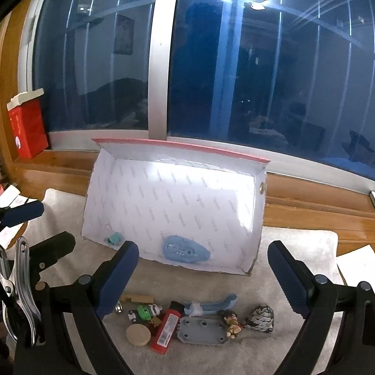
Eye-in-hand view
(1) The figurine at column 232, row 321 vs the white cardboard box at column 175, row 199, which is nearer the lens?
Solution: the figurine
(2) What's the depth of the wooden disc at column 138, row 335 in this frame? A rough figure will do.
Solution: 15 centimeters
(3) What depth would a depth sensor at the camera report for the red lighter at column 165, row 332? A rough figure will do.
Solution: 16 centimeters
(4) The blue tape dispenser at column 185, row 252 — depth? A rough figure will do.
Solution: 26 centimeters
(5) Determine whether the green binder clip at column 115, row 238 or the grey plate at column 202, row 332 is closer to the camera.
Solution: the grey plate
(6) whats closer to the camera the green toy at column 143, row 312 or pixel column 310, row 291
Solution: pixel column 310, row 291
